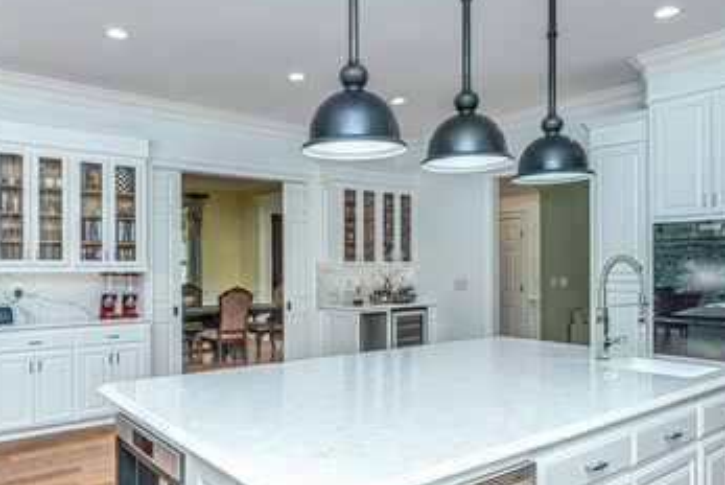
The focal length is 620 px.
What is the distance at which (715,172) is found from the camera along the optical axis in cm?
415

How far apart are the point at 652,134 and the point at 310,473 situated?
3964 millimetres

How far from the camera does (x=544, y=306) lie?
7.72 metres

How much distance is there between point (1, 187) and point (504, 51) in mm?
3814

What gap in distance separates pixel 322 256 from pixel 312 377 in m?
4.16

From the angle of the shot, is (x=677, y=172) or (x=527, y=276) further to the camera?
(x=527, y=276)

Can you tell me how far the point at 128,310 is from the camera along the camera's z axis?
5.19 m

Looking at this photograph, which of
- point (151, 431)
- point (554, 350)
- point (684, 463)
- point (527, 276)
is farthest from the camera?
point (527, 276)

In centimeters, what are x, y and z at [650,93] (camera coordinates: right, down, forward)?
(197, -101, 449)

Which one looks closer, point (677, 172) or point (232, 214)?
point (677, 172)

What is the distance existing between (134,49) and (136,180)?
50.6 inches

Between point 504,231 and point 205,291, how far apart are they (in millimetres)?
4653

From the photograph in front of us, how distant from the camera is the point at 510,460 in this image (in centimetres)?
157

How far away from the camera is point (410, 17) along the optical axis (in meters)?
3.84

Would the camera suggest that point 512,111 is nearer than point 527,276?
Yes

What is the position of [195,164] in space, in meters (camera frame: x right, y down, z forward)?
(-1.58, -0.72, 5.71)

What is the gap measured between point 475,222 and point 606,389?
14.6 ft

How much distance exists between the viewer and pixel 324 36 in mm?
4072

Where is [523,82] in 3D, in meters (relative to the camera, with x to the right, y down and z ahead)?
(1.28, -1.27, 5.19)

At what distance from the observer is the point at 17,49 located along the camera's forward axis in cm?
412

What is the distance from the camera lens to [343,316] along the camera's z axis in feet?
21.0

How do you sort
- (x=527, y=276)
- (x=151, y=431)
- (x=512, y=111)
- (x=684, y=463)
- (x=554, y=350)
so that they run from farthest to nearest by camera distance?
(x=527, y=276), (x=512, y=111), (x=554, y=350), (x=684, y=463), (x=151, y=431)

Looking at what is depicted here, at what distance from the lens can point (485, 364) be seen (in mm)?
2730
